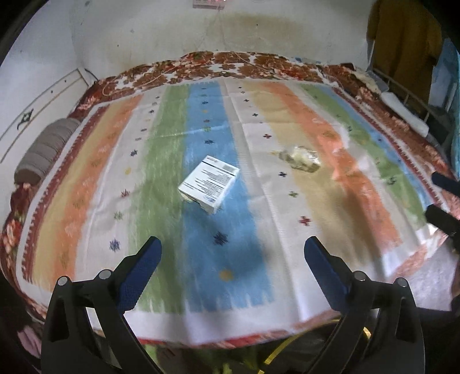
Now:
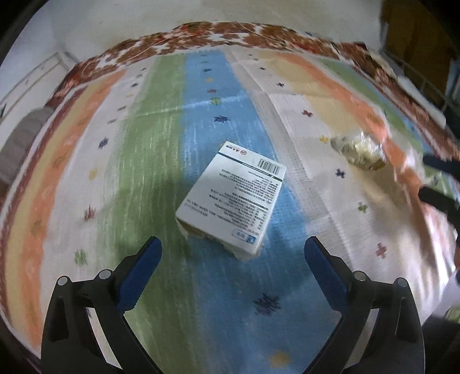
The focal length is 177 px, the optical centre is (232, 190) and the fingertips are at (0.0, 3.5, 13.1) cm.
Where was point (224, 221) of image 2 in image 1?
[200, 192]
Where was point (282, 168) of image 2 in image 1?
[236, 169]
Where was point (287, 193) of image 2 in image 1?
[239, 183]
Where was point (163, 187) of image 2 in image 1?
[172, 178]
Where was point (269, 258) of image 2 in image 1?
[224, 214]
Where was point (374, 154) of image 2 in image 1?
[309, 161]
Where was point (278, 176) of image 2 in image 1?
[232, 173]
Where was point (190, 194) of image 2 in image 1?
[186, 179]
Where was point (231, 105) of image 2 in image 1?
[216, 132]
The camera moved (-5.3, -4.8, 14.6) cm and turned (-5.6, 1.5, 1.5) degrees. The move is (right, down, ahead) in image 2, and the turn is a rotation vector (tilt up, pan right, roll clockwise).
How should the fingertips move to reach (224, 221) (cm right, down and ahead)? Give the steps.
In image 1: (200, 192)
Lens distortion: small
Corrected for the turn = (200, 192) rotated by (5.6, -1.5, -1.5) degrees = (195, 176)
Disparity in y = 176 - 221 = -45 px
Pixels from centre = 176 - 190 = -14 px
Depth = (focal length * move down - pixels from centre * move ahead) / disparity = (177 * (-4.8) - (-14) * 14.6) / (-45) = (-849.6 - (-204.4)) / (-45) = -645.2 / (-45) = 14.3 cm
Right of the camera = (x - centre x) * depth / focal length = (224 - 232) * 14.3 / 177 = -0.6 cm
Down from the camera = (y - centre y) * depth / focal length = (221 - 190) * 14.3 / 177 = 2.5 cm
From the fingertips = (right, down, depth) - fingertips = (-0.6, 2.5, 14.3) - (0.0, 3.5, 13.1) = (-0.6, -1.0, 1.2) cm
If I closed now, would that point be between the fingertips? no
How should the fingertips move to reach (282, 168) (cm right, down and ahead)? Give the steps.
In image 1: (236, 169)
Lens distortion: small
Corrected for the turn = (236, 169) rotated by (5.6, -1.5, -1.5) degrees = (231, 151)
Disparity in x = 231 - 282 = -51 px
Pixels from centre = 231 - 232 = -1 px
Depth = (focal length * move right - pixels from centre * move ahead) / disparity = (177 * (-5.3) - (-1) * 14.6) / (-51) = (-938.1 - (-14.6)) / (-51) = -923.5 / (-51) = 18.1 cm
Right of the camera = (x - centre x) * depth / focal length = (282 - 232) * 18.1 / 177 = 5.1 cm
Down from the camera = (y - centre y) * depth / focal length = (168 - 190) * 18.1 / 177 = -2.2 cm
From the fingertips = (right, down, depth) - fingertips = (5.1, -2.2, 18.1) - (0.0, 3.5, 13.1) = (5.1, -5.7, 5.0) cm
If I closed now, would that point be between the fingertips? no
